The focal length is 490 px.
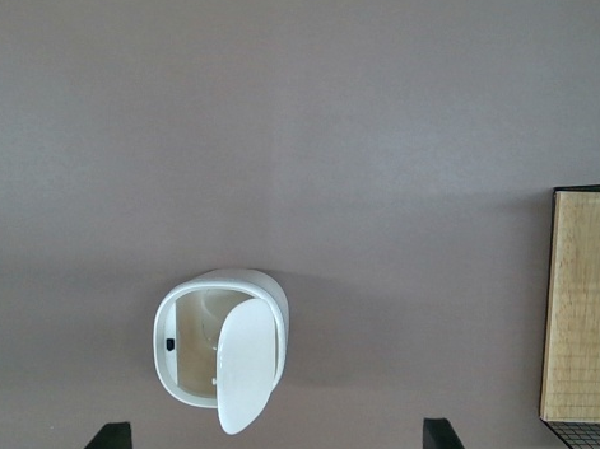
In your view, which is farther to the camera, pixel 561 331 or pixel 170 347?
pixel 561 331

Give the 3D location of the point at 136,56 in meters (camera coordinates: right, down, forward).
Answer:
(-0.198, -0.205, 0.612)

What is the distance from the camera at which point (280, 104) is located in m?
0.606

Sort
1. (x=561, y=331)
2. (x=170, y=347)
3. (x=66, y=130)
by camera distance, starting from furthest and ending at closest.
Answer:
(x=66, y=130) → (x=561, y=331) → (x=170, y=347)

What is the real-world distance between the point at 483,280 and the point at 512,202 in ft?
0.336

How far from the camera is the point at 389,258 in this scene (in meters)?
0.609

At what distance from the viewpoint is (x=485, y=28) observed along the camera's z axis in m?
0.589

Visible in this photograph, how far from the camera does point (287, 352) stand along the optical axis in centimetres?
62.1

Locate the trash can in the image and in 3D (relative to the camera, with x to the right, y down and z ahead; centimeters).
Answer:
(191, 338), at (-11.4, 12.2, 51.7)

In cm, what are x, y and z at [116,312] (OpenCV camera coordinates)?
(-23.5, 11.3, 63.0)

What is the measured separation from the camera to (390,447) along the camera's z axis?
621mm

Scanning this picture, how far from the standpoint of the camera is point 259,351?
481 millimetres

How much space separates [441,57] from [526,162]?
0.164 meters

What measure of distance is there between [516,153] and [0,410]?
74.2 cm

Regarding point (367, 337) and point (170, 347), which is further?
point (367, 337)

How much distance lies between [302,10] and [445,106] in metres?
0.206

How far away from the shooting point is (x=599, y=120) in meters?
0.587

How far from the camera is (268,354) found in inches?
19.02
